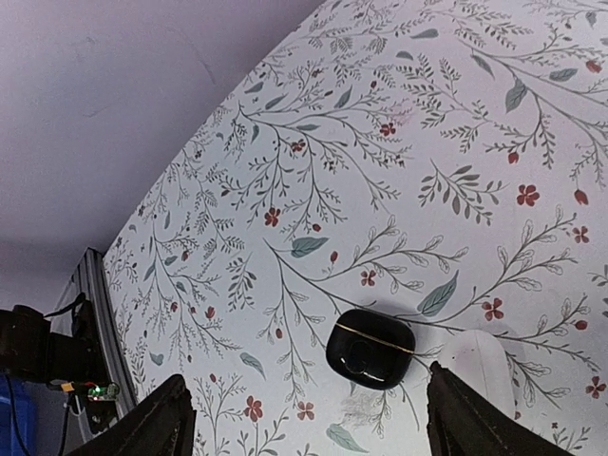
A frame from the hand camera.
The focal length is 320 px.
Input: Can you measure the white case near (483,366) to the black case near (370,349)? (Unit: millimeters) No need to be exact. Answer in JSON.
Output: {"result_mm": 65}
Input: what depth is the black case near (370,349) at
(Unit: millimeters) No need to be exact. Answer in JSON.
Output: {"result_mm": 175}
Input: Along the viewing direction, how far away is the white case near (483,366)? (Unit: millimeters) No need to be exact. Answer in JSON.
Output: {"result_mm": 142}
